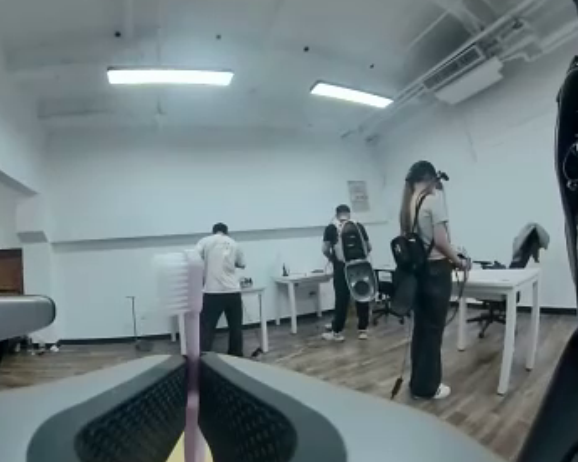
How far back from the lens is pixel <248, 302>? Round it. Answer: 3.45 m
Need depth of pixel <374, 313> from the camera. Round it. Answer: 3.65 m
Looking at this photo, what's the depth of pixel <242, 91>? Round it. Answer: 3.10 m
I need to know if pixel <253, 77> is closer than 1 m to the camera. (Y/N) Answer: N
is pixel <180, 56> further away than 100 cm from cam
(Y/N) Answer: Y
